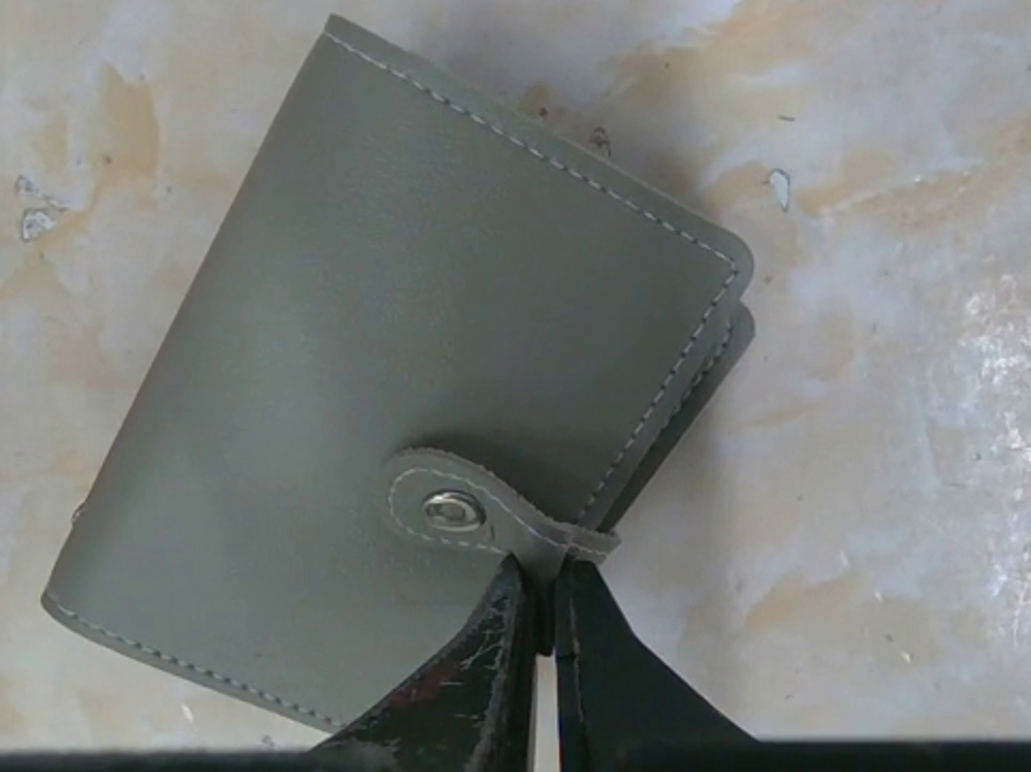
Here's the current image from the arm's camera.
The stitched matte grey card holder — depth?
Along the camera's viewing axis, the stitched matte grey card holder is 13.4 cm out.
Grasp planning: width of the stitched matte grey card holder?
To fit around the stitched matte grey card holder, the fingers should spread 7.3 cm.
